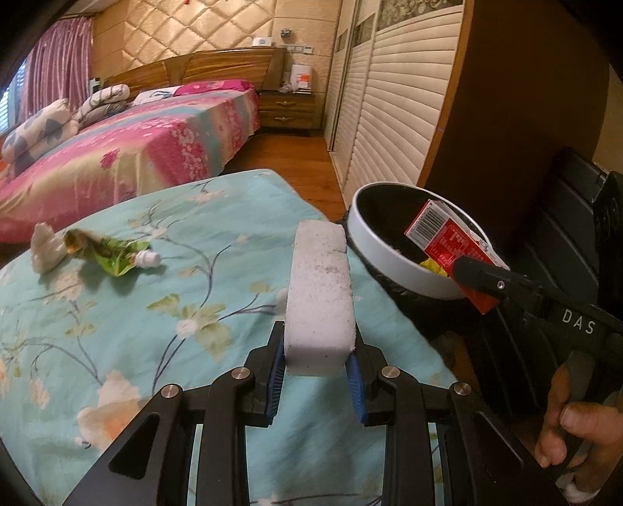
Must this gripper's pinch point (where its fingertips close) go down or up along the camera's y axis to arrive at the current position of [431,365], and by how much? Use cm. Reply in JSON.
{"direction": "down", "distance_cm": 4.1}

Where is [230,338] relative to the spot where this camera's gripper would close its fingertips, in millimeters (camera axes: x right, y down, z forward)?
(-66, 19, 49)

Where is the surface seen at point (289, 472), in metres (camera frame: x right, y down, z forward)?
(-0.015, 0.118, 0.107)

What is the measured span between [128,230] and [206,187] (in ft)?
0.45

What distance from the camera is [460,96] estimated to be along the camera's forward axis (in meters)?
0.31

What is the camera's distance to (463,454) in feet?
0.14

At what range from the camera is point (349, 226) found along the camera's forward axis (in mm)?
283

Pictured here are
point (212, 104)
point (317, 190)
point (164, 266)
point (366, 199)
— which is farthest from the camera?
point (317, 190)

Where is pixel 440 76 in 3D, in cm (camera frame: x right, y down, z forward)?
(27.7, -42.7, 36.7)

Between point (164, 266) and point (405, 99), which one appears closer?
point (164, 266)

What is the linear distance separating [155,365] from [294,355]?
136 mm

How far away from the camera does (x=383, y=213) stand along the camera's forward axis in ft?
1.13

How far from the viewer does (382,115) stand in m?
0.71

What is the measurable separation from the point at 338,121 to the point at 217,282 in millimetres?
1652

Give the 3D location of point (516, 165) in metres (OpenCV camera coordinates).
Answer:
(0.448, -0.233, 0.377)

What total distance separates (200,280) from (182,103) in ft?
4.13

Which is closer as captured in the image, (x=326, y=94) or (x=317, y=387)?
(x=317, y=387)

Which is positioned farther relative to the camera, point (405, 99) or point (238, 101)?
point (238, 101)

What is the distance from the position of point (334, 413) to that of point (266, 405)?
0.09m

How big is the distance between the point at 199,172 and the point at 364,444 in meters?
0.94

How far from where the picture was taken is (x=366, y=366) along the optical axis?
84 millimetres

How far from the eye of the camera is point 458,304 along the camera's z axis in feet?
0.80

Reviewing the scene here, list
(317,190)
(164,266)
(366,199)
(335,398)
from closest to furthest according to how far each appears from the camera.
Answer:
(335,398) → (164,266) → (366,199) → (317,190)

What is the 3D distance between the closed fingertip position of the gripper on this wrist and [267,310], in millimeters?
83

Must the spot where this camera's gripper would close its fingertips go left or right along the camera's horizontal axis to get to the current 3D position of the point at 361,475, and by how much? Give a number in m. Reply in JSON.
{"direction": "right", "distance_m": 0.027}

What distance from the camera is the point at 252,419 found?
6.5 centimetres

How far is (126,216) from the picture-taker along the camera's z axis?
0.899 feet
